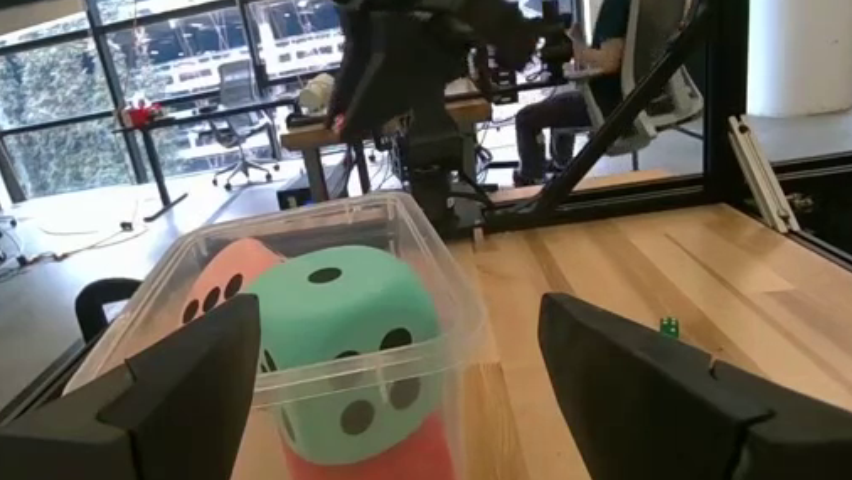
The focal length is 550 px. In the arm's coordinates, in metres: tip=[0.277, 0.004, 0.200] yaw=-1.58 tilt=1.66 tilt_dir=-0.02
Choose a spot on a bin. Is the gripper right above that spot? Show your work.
Bin: pixel (371, 216)
Where the gripper would land: below the picture
Gap right in the picture ≈ -0.012 m
Gap up in the picture ≈ 0.328 m
Picture right, in the arm's axes = (cos(yaw), sin(yaw)) = (cos(-1.58), sin(-1.58)) = (-0.009, -1.000)
Picture up, in the arm's axes = (-sin(yaw), cos(yaw)) = (1.000, -0.009)
Move = gap right * picture right + gap up * picture up = -0.012 * (-0.009, -1.000) + 0.328 * (1.000, -0.009) = (0.328, 0.009) m
New position = tip + move = (0.277, 0.004) + (0.328, 0.009) = (0.605, 0.013) m
Length of the move = sqrt(0.328^2 + 0.009^2) = 0.328 m
Lined up (within 0.02 m)? 0.328 >= 0.02, so no
